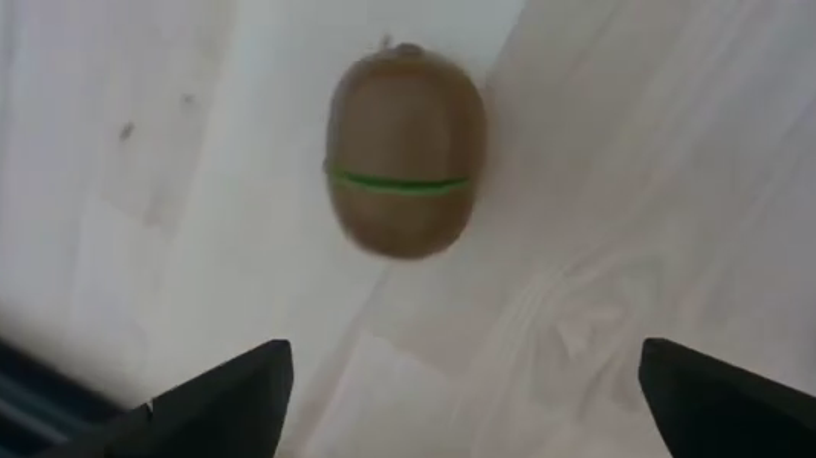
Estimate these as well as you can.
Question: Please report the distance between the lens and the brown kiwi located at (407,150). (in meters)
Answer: 0.138 m

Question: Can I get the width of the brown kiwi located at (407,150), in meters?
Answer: 0.050 m

